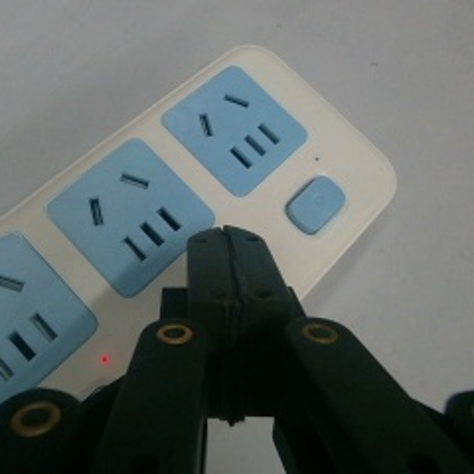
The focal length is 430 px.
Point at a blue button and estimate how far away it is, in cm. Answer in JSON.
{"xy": [313, 204], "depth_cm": 12.5}
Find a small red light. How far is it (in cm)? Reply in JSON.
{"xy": [105, 358], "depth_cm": 10.5}
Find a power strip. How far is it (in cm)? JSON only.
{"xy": [89, 237], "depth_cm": 11.3}
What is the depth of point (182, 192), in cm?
12.1
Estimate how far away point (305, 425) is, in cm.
6.4
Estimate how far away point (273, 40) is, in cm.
18.2
